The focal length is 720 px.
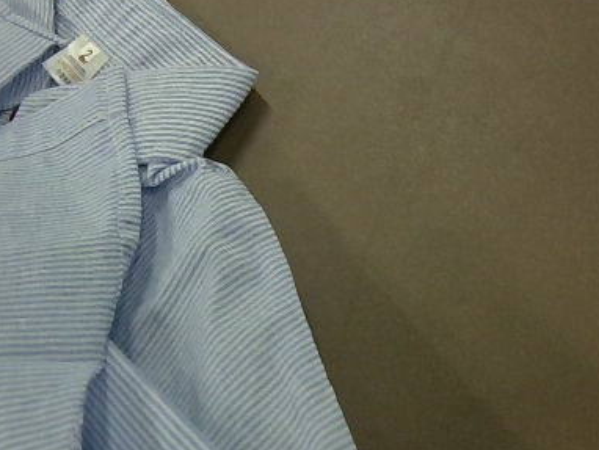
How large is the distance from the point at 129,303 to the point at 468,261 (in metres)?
0.113

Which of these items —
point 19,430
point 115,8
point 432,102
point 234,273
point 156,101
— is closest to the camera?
point 19,430

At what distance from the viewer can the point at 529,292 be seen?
220 millimetres

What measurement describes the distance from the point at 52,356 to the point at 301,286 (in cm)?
8.4

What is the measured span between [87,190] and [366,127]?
105 millimetres

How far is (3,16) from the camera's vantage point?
332 millimetres

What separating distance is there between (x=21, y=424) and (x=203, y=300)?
0.217ft

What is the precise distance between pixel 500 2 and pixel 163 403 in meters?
0.188

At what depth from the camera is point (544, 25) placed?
0.262 m

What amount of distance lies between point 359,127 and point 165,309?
0.314 feet

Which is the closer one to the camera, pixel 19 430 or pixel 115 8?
pixel 19 430

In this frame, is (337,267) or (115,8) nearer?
(337,267)

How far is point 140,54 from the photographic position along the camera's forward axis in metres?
0.316

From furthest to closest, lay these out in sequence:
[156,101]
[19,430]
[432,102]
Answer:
[156,101], [432,102], [19,430]

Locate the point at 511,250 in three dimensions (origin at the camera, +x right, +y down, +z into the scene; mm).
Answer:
(67, 8, 228)

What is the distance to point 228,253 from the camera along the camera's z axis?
242 millimetres

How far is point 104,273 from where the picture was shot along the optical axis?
0.242 metres

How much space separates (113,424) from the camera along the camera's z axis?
0.710 ft

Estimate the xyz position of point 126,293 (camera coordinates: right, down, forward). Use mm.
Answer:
(-59, 24, 248)

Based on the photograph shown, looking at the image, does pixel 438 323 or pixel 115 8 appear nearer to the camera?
pixel 438 323

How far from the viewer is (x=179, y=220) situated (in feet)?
0.834

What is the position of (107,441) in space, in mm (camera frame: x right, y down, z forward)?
(-58, 65, 215)

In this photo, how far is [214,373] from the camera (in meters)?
0.224
